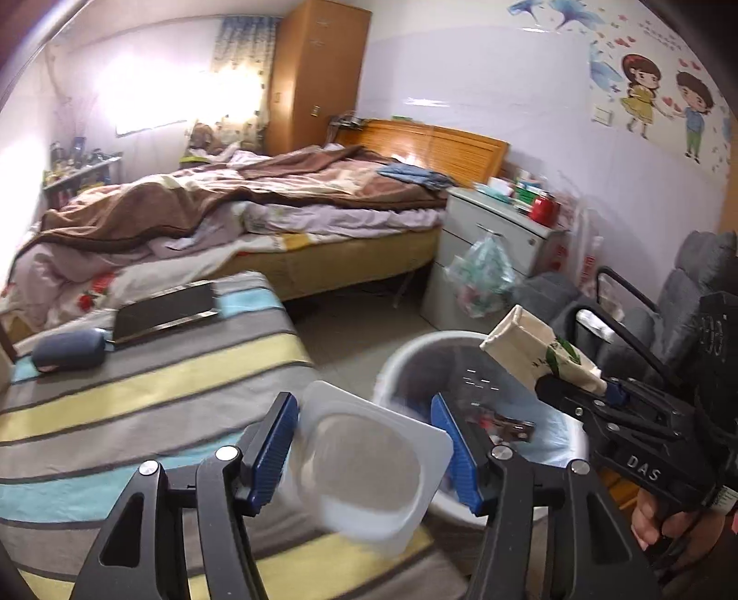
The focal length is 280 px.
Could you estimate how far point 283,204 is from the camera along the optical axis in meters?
0.834

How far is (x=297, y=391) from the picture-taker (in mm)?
245

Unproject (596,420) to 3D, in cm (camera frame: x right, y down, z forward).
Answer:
(11.6, 4.9, 10.2)

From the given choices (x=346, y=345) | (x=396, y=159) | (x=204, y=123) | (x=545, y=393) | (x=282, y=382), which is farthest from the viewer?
(x=204, y=123)

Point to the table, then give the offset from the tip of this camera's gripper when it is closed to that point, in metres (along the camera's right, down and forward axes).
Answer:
[139,393], offset (-0.223, 0.033, 0.076)

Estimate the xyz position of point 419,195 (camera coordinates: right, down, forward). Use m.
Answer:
(0.202, -0.485, 0.989)

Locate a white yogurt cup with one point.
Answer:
(369,466)

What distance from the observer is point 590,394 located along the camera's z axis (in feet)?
0.402

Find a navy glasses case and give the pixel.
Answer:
(69, 353)

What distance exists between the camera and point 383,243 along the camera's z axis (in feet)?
3.019

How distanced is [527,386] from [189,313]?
1.154ft

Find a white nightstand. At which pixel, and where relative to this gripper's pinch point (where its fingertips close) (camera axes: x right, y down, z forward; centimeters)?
(463, 215), offset (33.8, -40.8, 76.2)

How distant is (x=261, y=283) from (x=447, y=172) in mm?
1273

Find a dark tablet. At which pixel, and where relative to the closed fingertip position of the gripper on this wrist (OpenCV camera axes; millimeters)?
[166, 309], offset (-252, -52, 164)

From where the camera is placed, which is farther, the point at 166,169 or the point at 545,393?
the point at 166,169

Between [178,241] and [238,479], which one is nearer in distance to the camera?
[238,479]

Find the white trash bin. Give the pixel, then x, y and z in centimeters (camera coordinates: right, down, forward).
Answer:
(397, 365), at (3.2, 4.3, 28.7)

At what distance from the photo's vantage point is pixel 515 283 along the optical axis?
0.789m

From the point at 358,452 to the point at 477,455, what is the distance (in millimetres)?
41

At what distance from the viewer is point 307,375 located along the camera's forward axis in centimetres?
26.5

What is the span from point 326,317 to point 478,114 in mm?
1312

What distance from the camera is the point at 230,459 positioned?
2.72 inches

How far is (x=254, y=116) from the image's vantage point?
1966mm
